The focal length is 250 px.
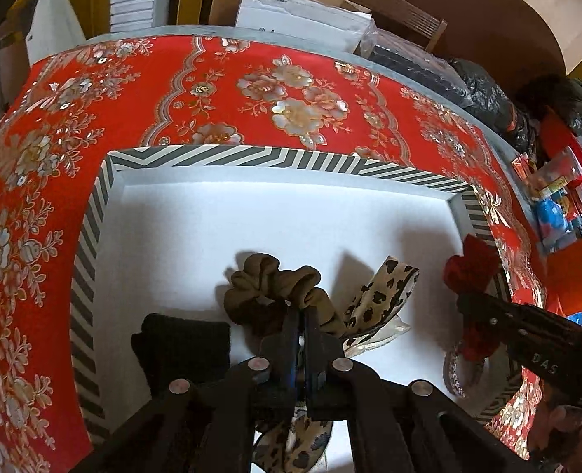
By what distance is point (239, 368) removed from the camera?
0.252 ft

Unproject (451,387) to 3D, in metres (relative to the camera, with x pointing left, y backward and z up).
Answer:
(-0.135, -0.155, -0.126)

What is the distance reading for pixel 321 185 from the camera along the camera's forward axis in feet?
0.64

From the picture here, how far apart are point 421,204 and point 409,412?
21.4 centimetres

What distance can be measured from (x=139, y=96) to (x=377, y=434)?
0.30 m

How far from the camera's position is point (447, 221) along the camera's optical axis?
23.5 centimetres

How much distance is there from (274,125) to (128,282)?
0.588 feet

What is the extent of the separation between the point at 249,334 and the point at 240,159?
0.11 m

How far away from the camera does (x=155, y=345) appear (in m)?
0.10

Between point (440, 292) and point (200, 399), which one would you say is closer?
point (200, 399)

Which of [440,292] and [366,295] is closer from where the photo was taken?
[366,295]

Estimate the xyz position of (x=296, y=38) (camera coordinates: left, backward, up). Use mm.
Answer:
(-5, -353, 356)

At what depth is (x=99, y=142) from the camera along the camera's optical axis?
0.17m

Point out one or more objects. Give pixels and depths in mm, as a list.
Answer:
- red floral bench [262, 83]: 249 mm
- striped tray [271, 160]: 165 mm
- olive scrunchie [271, 291]: 131 mm

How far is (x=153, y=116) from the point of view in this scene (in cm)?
19.1

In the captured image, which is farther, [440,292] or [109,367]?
[440,292]

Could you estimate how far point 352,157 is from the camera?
0.17m

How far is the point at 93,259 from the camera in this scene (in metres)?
0.11
